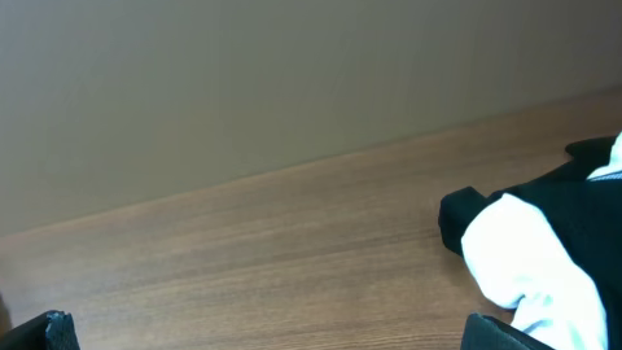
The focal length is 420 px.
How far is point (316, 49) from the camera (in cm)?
55.1
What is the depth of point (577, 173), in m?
0.40
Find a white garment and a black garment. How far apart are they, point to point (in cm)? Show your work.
White garment: at (530, 279), depth ≈ 28.3 cm
Black garment: at (617, 219), depth ≈ 32.0 cm
Offset in the image plane ≈ 9.8 cm
Depth offset = 32.0 - 28.3 = 3.7 cm
Total distance = sqrt(offset in the image plane^2 + depth offset^2) = sqrt(9.8^2 + 3.7^2) = 10.5 cm
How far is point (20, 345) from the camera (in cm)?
7.5
